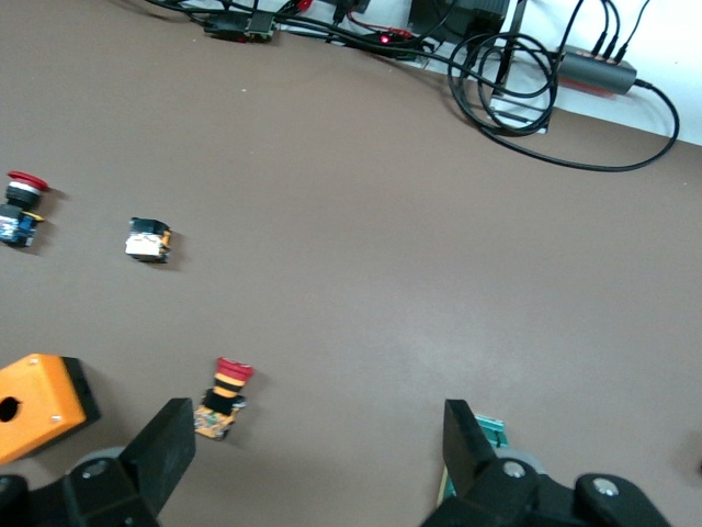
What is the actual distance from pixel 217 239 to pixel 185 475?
0.248m

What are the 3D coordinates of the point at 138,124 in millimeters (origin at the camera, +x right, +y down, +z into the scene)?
(-267, -178, 523)

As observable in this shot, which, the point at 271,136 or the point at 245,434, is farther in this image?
the point at 271,136

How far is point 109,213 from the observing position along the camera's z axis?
49.1 cm

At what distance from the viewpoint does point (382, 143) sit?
523 mm

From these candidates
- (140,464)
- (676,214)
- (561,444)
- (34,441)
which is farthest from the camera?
(676,214)

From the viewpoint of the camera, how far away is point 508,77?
0.545 m

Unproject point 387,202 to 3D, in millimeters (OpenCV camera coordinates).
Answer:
(40, -77, 503)

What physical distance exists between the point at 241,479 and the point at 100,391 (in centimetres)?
17.4

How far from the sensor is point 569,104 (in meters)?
0.544

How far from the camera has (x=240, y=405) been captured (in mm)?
416

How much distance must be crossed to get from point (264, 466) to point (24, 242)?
14.32 inches

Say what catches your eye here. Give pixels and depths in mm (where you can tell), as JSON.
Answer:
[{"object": "orange cube", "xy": [38, 404], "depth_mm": 374}, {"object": "load switch", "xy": [490, 430]}, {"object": "small red-capped push-button", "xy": [224, 397], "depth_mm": 415}]

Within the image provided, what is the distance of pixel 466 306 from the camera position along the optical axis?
1.549ft

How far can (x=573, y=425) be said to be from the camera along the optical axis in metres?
0.441

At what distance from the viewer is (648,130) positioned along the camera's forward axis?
1.761 feet

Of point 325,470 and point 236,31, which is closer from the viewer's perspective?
point 325,470

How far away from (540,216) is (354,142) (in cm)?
24.0
